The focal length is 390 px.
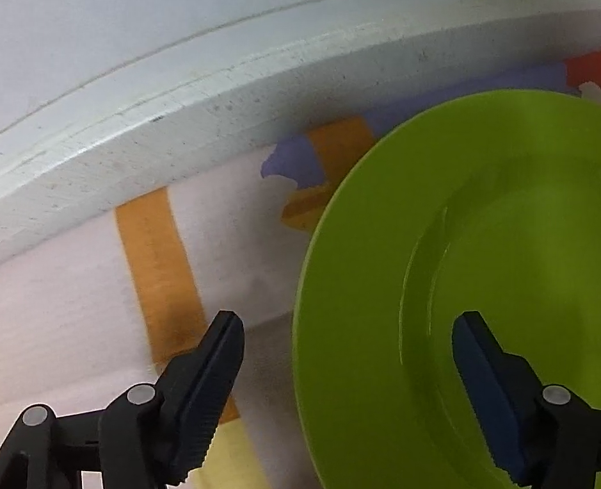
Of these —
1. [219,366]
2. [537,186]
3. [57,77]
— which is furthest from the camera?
[537,186]

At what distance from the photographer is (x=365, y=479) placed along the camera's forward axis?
92 mm

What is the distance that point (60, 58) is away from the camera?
0.377 feet

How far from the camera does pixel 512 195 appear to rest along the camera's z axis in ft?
0.459

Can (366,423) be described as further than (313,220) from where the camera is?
No

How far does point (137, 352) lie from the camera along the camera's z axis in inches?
5.23

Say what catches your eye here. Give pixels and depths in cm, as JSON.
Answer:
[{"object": "lime green plate", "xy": [531, 293], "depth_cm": 12.4}]

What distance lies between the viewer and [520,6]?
0.153 metres

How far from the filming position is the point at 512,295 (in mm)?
125

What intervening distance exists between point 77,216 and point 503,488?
0.622 feet

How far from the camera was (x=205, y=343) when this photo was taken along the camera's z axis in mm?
102

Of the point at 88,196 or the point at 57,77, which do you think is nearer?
the point at 57,77

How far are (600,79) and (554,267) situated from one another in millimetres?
142

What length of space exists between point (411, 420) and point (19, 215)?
0.564 ft

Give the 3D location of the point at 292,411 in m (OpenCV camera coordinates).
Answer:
(-0.004, 0.054, 0.120)

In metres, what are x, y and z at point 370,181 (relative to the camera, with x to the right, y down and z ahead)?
(0.024, -0.022, 0.135)

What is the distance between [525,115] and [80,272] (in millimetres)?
201

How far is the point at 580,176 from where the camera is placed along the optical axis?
138mm
